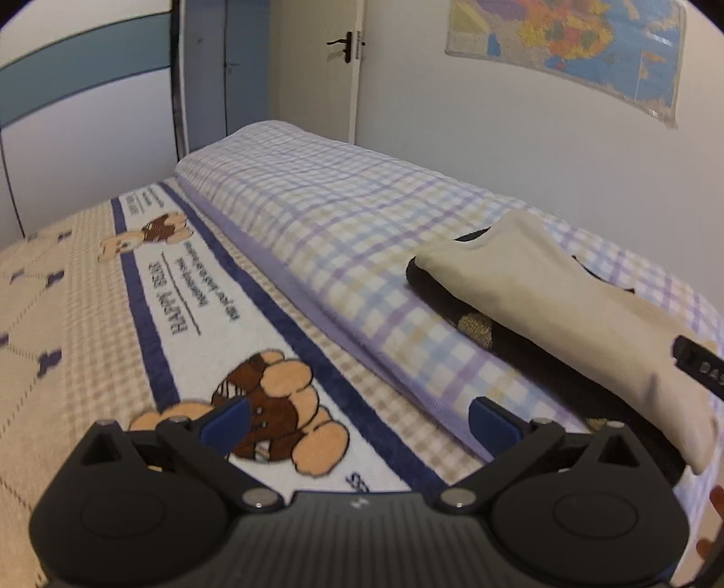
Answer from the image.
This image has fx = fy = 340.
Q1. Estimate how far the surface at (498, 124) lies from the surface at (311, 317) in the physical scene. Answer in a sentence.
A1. Measured in 3D, the distance from the surface at (311, 317) to the surface at (498, 124) is 123.2 cm.

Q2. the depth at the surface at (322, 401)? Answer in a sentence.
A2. As far as I can tell, the surface at (322, 401) is 35.7 cm from the camera.

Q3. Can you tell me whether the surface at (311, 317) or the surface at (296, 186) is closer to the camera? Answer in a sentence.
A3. Between the surface at (311, 317) and the surface at (296, 186), the one more in the foreground is the surface at (311, 317).

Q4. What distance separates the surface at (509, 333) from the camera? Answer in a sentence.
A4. The surface at (509, 333) sits 31.0 cm from the camera.

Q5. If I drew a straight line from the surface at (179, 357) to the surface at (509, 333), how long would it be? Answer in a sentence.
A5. Measured in 3D, the distance from the surface at (179, 357) to the surface at (509, 333) is 39.2 cm.

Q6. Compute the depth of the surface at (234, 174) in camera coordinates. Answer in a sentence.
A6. From where the picture was taken, the surface at (234, 174) is about 72.4 cm away.

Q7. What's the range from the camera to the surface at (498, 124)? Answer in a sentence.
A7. The camera sees the surface at (498, 124) at a depth of 114.3 cm.

